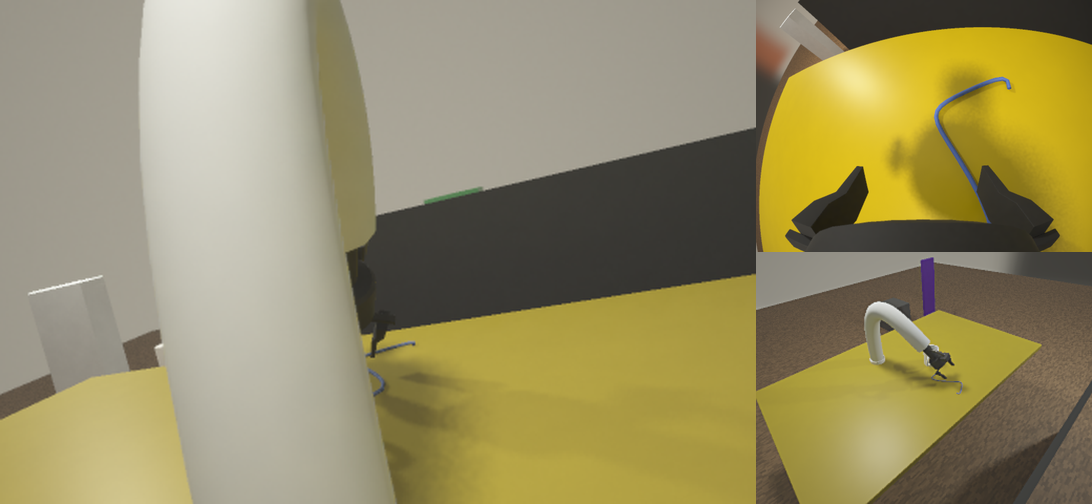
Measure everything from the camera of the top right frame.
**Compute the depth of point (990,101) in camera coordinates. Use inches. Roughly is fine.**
6 inches

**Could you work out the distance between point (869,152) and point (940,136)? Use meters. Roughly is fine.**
0.09 meters

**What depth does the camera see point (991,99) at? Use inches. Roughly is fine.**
6 inches

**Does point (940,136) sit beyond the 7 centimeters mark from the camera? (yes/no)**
yes

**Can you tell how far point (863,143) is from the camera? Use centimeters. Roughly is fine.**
19 centimeters

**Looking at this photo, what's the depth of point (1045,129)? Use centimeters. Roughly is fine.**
12 centimeters

